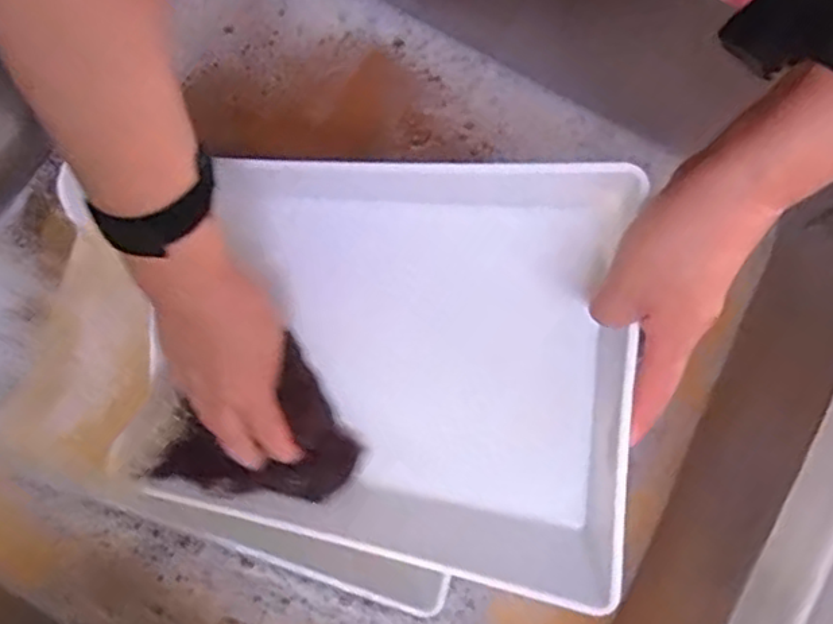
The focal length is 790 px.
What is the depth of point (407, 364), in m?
0.462
